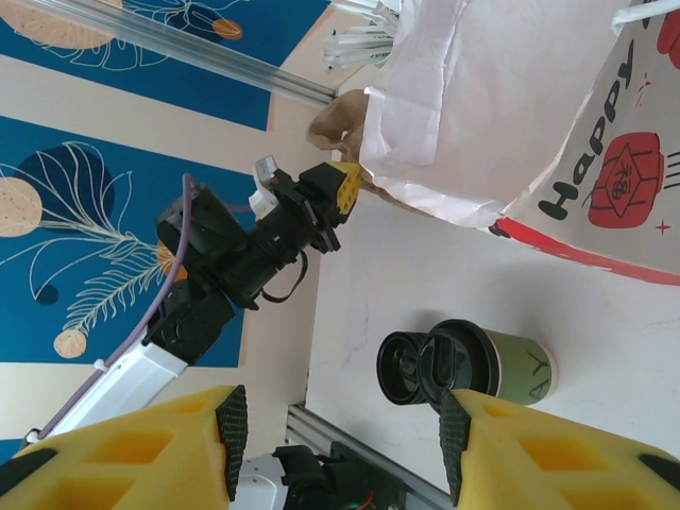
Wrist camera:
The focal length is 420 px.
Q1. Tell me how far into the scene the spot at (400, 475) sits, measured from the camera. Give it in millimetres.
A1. 570mm

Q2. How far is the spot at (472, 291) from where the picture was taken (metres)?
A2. 0.508m

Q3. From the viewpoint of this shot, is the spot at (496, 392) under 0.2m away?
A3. No

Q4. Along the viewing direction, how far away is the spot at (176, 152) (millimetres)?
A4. 843mm

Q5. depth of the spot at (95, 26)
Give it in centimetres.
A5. 78.5cm

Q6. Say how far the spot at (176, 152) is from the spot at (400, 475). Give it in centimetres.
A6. 71.1cm

